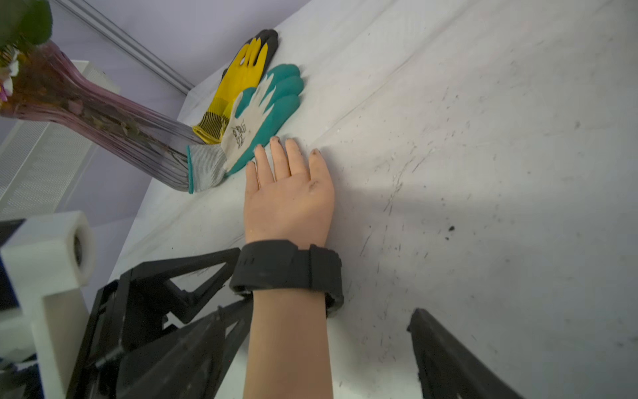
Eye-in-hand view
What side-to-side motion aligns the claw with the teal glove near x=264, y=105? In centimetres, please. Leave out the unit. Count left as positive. +7.1
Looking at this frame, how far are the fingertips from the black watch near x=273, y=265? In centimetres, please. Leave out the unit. 5.6
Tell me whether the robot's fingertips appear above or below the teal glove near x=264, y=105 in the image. below
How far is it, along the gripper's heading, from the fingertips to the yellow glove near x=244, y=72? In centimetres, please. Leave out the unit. 38.4
